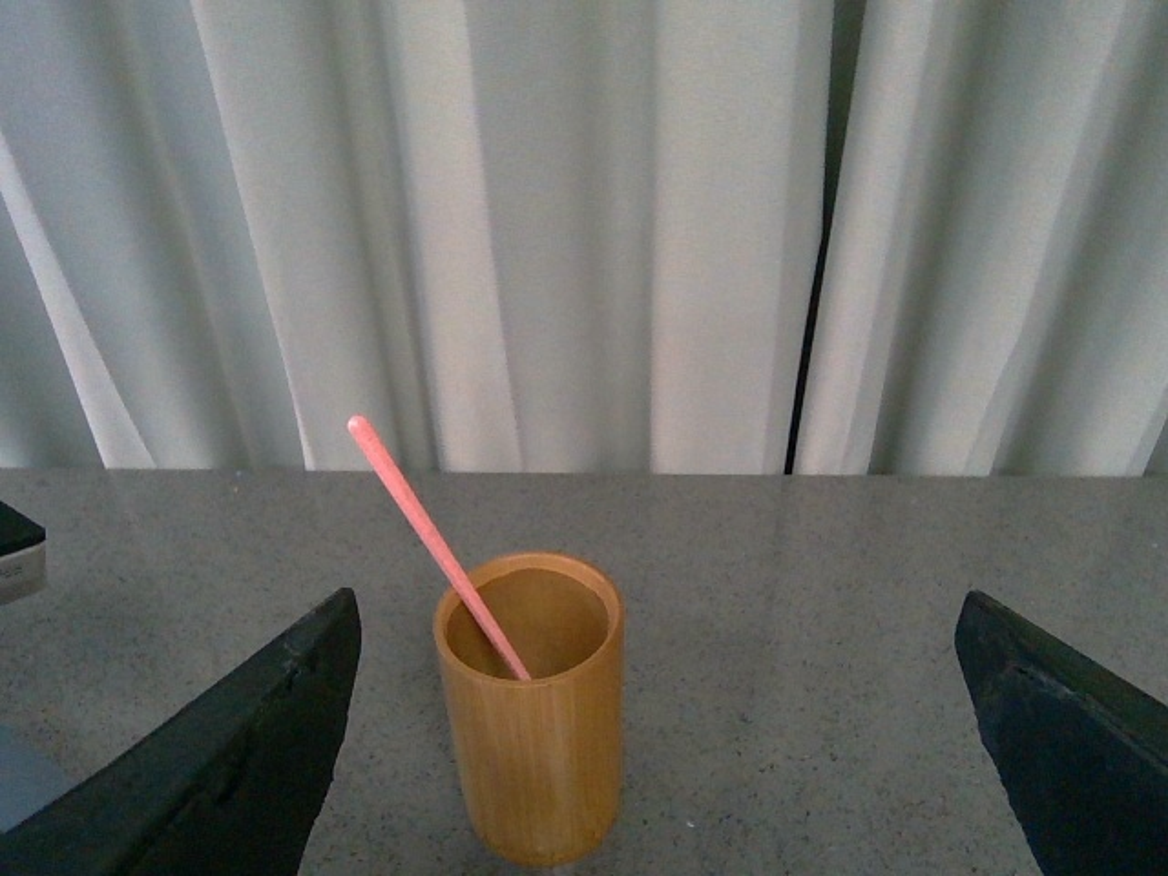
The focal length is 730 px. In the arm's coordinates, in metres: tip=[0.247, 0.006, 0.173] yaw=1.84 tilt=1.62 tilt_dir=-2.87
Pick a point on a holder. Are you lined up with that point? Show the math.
Holder: at (528, 710)
Where the gripper would land, going straight down: below the image
Gap right in the image: about -0.035 m
Gap up in the image: about 0.125 m
Image right, in the arm's axes = (cos(yaw), sin(yaw)) = (cos(1.84), sin(1.84)) = (-0.266, 0.964)
Image up, in the arm's axes = (-sin(yaw), cos(yaw)) = (-0.964, -0.266)
Move = gap right * image right + gap up * image up = -0.035 * (-0.266, 0.964) + 0.125 * (-0.964, -0.266) = (-0.111, -0.067) m
Target = tip + move = (0.247, 0.006) + (-0.111, -0.067) = (0.136, -0.061) m
Length of the move = sqrt((-0.111)^2 + (-0.067)^2) = 0.130 m
Lined up (within 0.02 m)? 0.130 >= 0.02, so no
